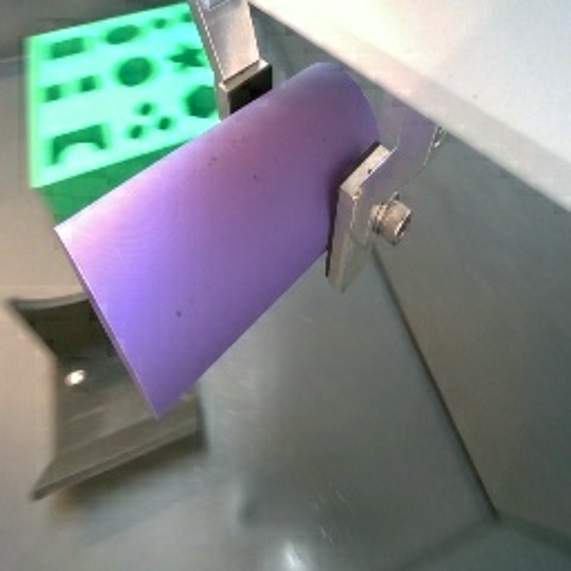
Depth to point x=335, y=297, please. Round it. About 36 cm.
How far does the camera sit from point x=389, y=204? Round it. About 11 cm.
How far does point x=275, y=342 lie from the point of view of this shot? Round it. About 33 cm.
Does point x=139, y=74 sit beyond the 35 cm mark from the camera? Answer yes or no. Yes.
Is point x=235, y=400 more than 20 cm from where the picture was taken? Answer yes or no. Yes.
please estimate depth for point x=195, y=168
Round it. About 10 cm.
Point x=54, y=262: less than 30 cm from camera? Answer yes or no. No.
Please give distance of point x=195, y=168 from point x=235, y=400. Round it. About 23 cm.
